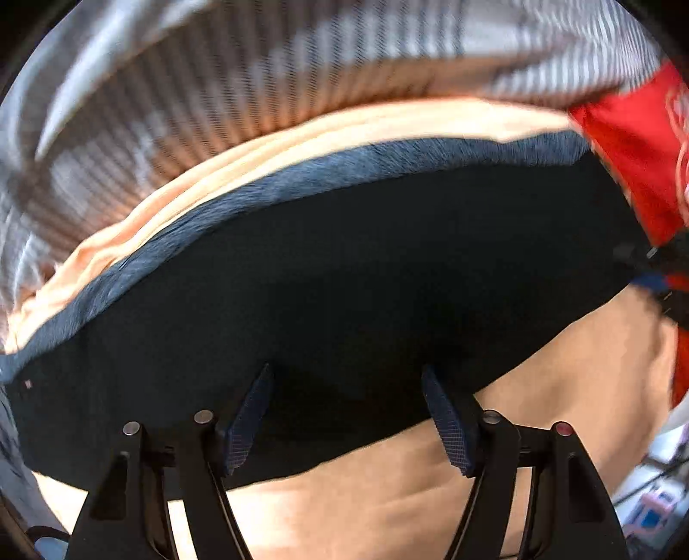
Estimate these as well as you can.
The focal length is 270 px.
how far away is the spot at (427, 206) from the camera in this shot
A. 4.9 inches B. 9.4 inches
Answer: A. 4.9 inches
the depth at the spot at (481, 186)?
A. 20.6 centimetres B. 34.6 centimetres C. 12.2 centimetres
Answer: C. 12.2 centimetres
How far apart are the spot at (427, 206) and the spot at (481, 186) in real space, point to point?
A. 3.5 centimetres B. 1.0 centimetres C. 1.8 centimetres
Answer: A. 3.5 centimetres
